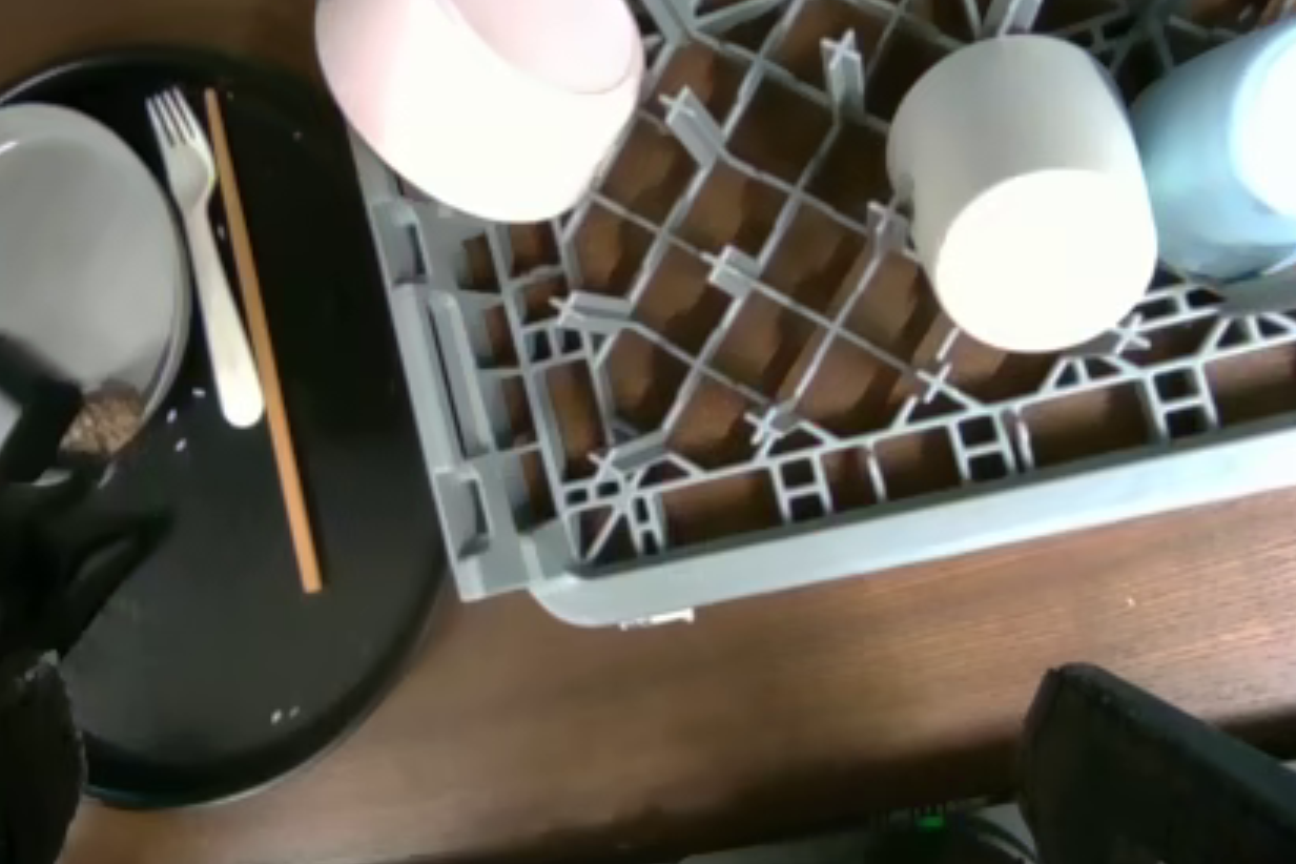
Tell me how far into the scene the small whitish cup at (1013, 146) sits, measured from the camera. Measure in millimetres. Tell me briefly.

Around 280 millimeters.

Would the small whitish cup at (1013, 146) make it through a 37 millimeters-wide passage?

no

